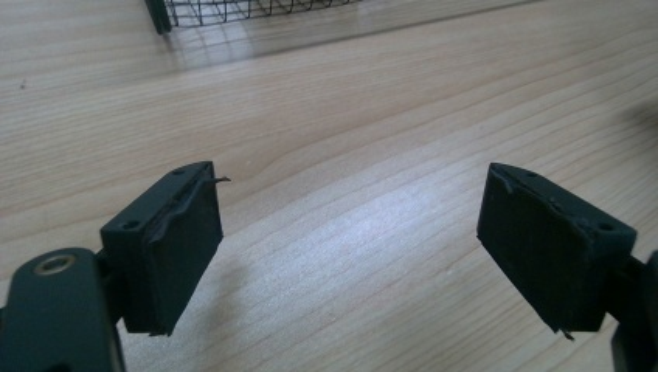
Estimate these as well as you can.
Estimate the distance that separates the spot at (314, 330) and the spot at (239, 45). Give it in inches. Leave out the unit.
6.1
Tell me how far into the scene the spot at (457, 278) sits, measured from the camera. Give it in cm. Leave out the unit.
13.1
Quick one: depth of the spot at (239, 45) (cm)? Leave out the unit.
18.8
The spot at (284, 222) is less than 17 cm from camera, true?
Yes.
